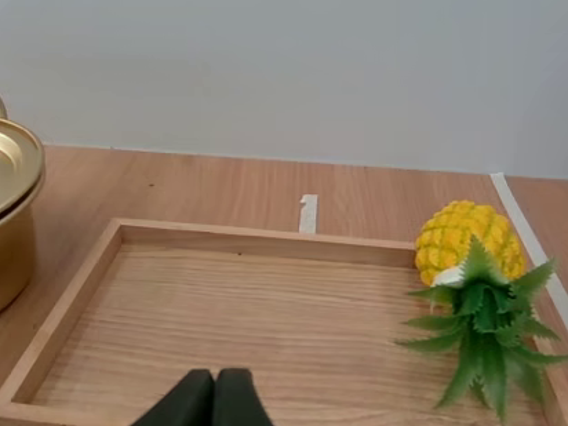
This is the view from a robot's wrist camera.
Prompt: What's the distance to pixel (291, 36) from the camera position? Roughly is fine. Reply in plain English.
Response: Roughly 430 millimeters from the viewpoint.

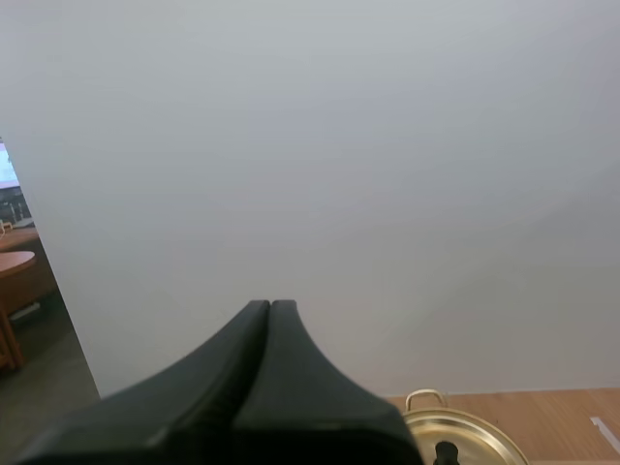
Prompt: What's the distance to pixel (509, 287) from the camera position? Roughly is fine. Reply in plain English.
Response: Roughly 542 millimeters from the viewpoint.

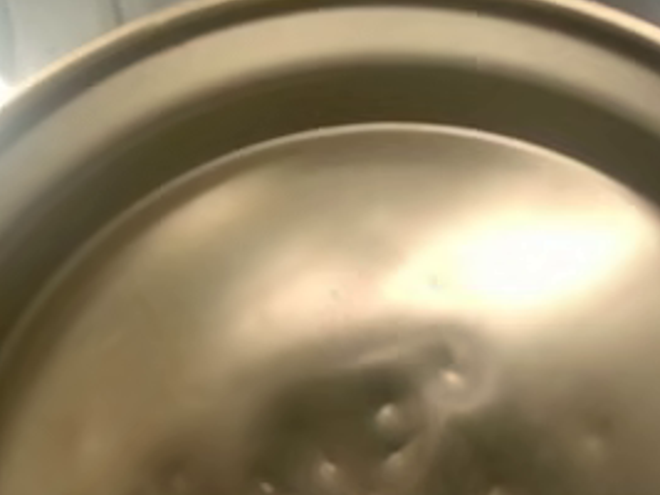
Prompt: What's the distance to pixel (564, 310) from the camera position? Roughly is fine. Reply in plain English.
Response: Roughly 136 millimeters from the viewpoint.

